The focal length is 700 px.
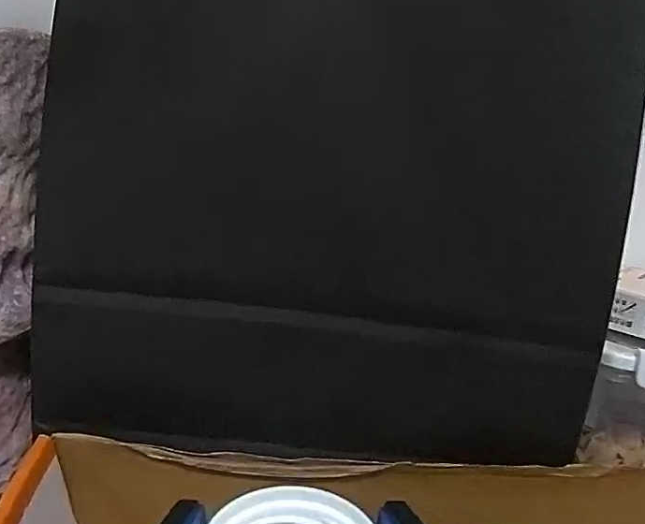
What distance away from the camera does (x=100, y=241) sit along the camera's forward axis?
29.0 cm

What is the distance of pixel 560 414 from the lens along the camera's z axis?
0.304 meters

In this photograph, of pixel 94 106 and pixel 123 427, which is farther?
pixel 123 427

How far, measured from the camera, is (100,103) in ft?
0.917

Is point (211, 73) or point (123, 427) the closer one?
point (211, 73)

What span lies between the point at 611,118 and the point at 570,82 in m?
0.023

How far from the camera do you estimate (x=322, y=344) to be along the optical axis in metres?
0.299

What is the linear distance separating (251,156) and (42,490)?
0.525 feet

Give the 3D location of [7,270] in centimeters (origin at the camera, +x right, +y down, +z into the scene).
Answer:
(-14.6, 0.1, 30.2)

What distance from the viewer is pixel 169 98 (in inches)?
11.05

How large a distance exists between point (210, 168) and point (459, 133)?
104 mm

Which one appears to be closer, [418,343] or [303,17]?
[303,17]

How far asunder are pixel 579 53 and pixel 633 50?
0.082 ft

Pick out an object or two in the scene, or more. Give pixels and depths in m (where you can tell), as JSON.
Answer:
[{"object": "black paper bag", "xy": [344, 171], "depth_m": 0.287}, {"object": "open cardboard box", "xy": [297, 473]}]

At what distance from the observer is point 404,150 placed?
28.5cm

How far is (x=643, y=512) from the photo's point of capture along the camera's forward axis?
311mm

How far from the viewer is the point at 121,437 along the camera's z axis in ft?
0.989

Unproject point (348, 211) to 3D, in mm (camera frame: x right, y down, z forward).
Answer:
(11, -21, 290)
